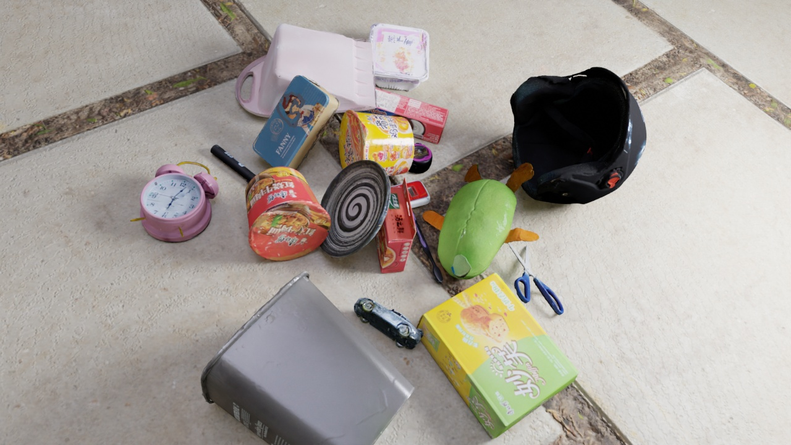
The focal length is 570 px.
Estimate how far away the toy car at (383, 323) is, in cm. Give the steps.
Edge pixels: (356, 300), (418, 343)
Actual size ≈ 12.0 cm
Size in the image = √((418 − 356)² + (343 − 300)²) = 75 px
Depth = focal length × actual size ÷ size in the image = 570 × 12.0 ÷ 75 = 91.2 cm
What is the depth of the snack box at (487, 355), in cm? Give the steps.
Edge pixels: (455, 295), (537, 407)
Actual size ≈ 22.0 cm
Size in the image = √((537 − 455)² + (407 − 295)²) = 139 px
Depth = focal length × actual size ÷ size in the image = 570 × 22.0 ÷ 139 = 90.2 cm
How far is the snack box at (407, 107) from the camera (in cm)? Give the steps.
Edge pixels: (375, 104), (444, 127)
Actual size ≈ 15.0 cm
Size in the image = √((444 − 375)² + (127 − 104)²) = 73 px
Depth = focal length × actual size ÷ size in the image = 570 × 15.0 ÷ 73 = 117.1 cm
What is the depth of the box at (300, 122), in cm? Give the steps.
Edge pixels: (320, 86), (269, 164)
Actual size ≈ 17.3 cm
Size in the image = √((320 − 269)² + (164 − 86)²) = 93 px
Depth = focal length × actual size ÷ size in the image = 570 × 17.3 ÷ 93 = 106.0 cm
